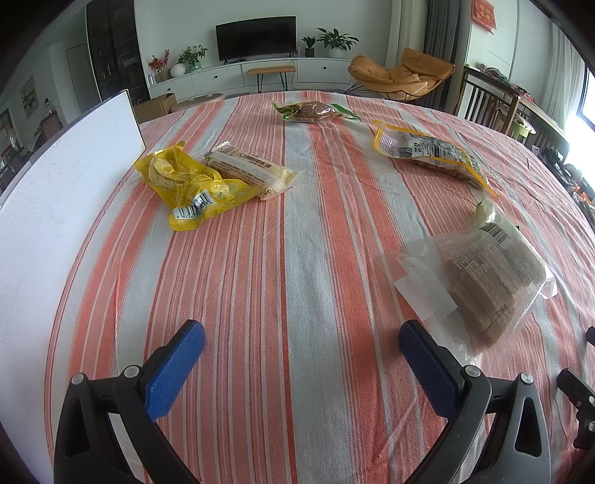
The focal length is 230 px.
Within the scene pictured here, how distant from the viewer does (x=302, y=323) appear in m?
0.113

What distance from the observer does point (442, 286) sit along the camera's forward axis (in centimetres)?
12.3

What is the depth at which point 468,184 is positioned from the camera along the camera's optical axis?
18.8 centimetres

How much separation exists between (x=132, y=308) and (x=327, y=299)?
12.0 cm

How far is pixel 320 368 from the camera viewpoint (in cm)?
9.9

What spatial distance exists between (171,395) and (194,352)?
0.029 meters

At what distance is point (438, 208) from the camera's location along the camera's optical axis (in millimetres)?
165

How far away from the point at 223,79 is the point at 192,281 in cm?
265.4

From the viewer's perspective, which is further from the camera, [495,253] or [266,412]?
[495,253]

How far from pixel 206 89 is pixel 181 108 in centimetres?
39.8

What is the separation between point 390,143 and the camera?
0.197 metres

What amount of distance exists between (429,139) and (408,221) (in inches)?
4.77

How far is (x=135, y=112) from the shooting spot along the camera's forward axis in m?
1.646

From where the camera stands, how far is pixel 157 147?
0.242 metres

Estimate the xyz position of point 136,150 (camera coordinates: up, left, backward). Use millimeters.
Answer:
(141, 219, -223)

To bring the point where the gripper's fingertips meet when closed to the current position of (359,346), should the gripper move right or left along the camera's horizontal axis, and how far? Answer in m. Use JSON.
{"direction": "right", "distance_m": 0.029}

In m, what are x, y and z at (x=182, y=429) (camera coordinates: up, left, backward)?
(-0.084, 0.058, -0.077)

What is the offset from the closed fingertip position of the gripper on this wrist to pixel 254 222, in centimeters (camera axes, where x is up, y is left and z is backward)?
(5.8, 3.2, -2.3)

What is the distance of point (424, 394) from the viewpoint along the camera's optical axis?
8.8 centimetres

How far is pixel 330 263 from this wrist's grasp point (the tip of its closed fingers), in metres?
0.035

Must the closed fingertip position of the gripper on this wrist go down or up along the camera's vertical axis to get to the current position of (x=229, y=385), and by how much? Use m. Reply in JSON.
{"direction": "down", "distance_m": 0.026}

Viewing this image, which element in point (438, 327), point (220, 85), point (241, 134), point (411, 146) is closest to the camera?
point (438, 327)

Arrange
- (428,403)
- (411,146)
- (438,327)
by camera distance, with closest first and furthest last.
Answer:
1. (428,403)
2. (438,327)
3. (411,146)

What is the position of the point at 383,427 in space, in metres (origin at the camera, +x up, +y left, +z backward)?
(-0.080, -0.039, -0.080)

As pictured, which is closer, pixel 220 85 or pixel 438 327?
pixel 438 327

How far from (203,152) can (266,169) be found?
0.105m

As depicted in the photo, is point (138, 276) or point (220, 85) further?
point (220, 85)
